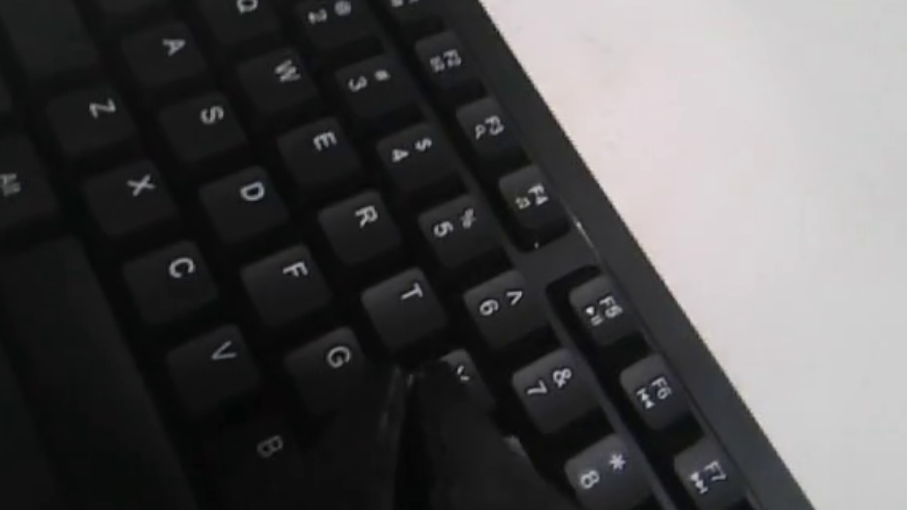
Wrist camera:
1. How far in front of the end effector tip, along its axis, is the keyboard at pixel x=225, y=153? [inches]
about 2.2 in
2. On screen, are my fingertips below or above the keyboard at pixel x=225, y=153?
below
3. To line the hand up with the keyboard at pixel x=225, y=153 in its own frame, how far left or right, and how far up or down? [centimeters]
3.6 cm to the left, 3.4 cm up
